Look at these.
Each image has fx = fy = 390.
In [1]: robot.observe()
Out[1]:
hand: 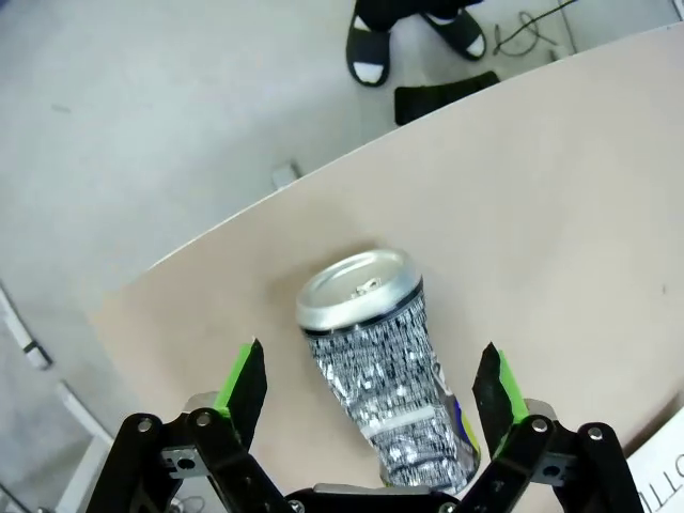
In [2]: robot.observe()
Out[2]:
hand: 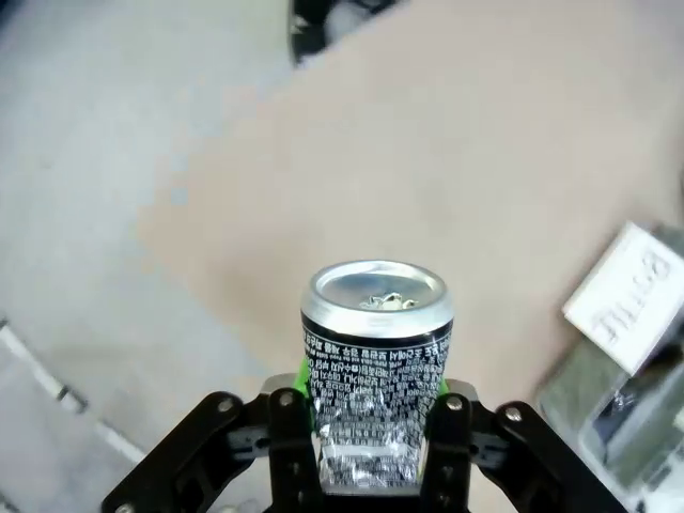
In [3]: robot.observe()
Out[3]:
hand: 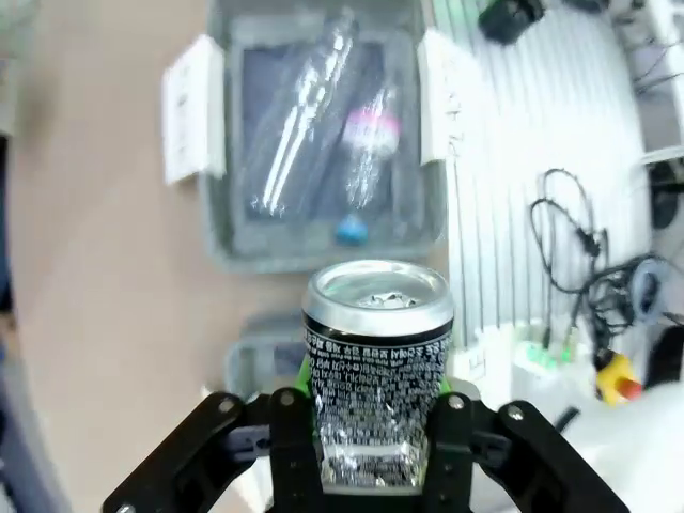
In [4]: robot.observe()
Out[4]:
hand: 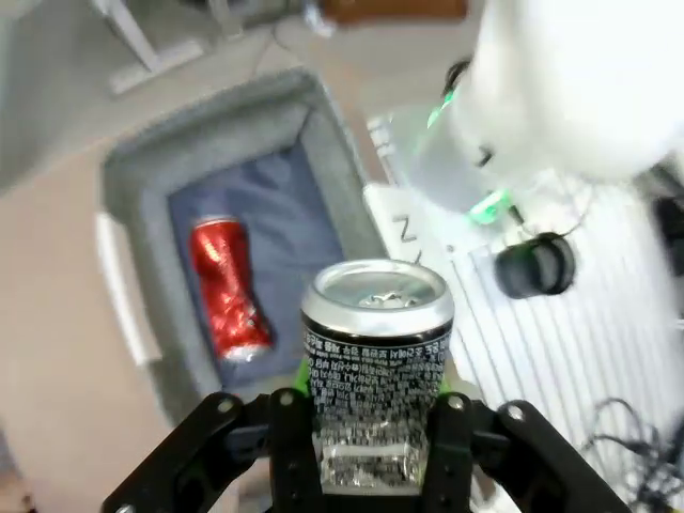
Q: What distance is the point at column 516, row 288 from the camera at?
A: The depth is 0.497 metres.
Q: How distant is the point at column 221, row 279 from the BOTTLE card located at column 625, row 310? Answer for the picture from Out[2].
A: About 0.355 metres.
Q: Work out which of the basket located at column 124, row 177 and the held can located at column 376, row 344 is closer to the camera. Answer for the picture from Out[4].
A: The held can is in front.
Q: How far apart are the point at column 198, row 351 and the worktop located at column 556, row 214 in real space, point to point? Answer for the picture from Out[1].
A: roughly 0.194 metres
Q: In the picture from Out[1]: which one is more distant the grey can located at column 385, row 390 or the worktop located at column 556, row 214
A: Probably the worktop.
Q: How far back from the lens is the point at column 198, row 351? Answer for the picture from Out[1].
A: It's about 0.174 metres away.
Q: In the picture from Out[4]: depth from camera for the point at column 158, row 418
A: Estimated at 0.361 metres.
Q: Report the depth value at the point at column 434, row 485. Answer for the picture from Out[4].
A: Depth: 0.078 metres.
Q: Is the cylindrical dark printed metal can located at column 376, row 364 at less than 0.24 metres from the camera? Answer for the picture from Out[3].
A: Yes
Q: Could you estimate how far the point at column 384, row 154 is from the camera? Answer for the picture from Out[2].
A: It's 0.274 metres away.
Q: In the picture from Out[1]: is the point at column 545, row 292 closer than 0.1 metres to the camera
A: No
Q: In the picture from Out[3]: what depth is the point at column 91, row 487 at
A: The depth is 0.434 metres.
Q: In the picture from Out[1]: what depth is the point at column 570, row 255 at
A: The point at column 570, row 255 sits about 0.189 metres away.
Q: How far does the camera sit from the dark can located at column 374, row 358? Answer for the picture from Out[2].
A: Depth: 0.101 metres.
